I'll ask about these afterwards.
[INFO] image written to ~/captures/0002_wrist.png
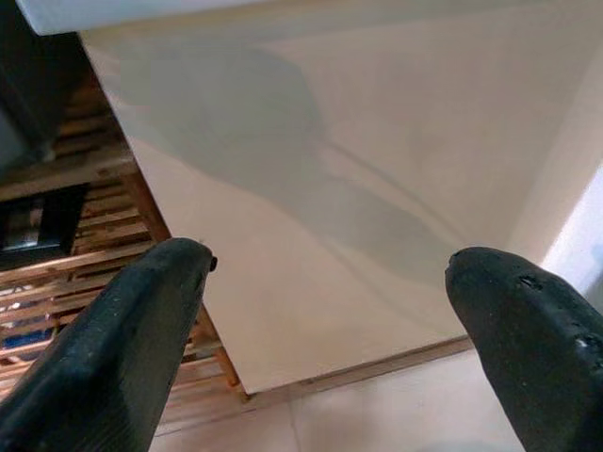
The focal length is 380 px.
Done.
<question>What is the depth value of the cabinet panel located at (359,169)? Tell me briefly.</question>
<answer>About 36.4 cm from the camera.</answer>
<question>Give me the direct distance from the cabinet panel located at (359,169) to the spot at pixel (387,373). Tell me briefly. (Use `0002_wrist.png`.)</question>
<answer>It's about 59.7 cm.</answer>
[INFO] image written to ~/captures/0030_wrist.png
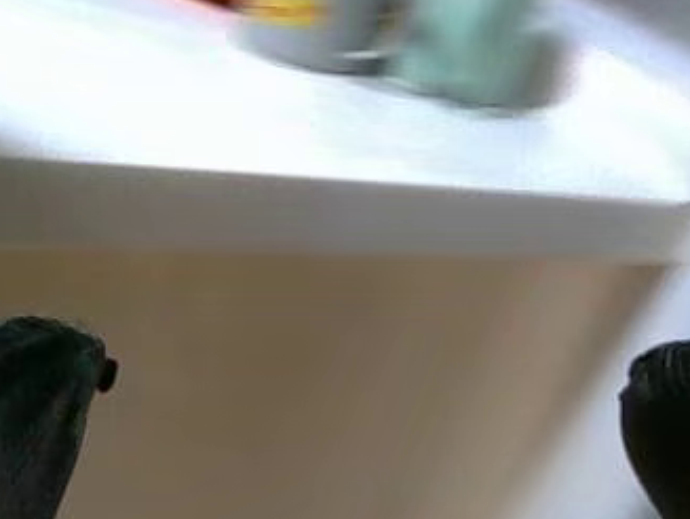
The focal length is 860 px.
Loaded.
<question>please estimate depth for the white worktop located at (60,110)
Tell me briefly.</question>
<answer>31.2 cm or so.</answer>
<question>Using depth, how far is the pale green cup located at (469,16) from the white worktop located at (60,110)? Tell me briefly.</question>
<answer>Looks like 21.9 cm.</answer>
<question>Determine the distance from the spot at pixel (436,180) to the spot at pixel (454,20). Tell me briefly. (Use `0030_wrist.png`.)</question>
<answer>Around 12.7 cm.</answer>
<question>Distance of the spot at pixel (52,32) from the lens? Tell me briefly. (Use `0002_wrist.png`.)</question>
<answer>It's roughly 23.2 cm from the lens.</answer>
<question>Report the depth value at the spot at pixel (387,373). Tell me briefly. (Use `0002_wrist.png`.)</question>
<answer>Close to 81.2 cm.</answer>
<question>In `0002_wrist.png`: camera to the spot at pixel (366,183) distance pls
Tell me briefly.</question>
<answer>Somewhere near 37.7 cm.</answer>
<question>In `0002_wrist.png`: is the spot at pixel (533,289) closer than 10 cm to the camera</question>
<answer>Yes.</answer>
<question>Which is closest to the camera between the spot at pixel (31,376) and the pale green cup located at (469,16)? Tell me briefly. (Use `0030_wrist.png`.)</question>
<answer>The spot at pixel (31,376) is closest.</answer>
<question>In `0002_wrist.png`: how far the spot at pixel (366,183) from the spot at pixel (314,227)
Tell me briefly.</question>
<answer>7.3 cm</answer>
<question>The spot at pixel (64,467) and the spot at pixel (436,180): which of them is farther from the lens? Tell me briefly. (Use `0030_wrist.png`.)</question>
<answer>The spot at pixel (436,180), by depth.</answer>
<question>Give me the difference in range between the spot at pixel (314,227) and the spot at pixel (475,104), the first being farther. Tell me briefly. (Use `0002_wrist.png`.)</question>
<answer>The gap is 6.5 cm.</answer>
